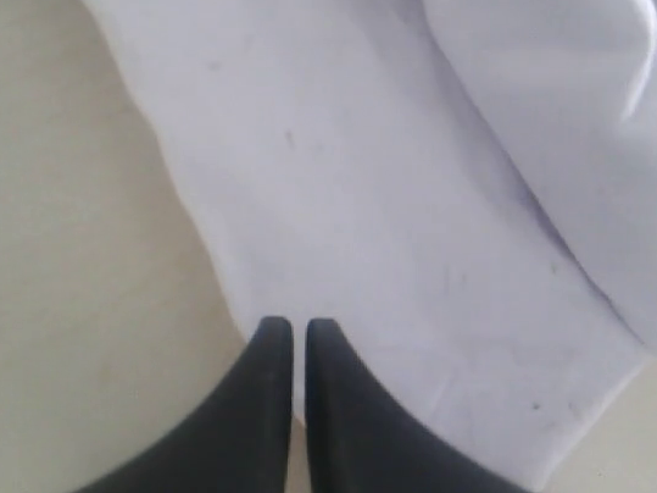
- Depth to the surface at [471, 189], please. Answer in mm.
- 195 millimetres
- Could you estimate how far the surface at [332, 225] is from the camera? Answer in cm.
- 17.0 centimetres
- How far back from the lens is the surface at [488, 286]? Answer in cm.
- 19.5 centimetres
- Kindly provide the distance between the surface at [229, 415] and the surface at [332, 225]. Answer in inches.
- 3.5 inches
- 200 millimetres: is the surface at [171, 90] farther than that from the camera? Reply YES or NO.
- NO
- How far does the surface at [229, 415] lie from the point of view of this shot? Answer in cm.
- 8.6 centimetres
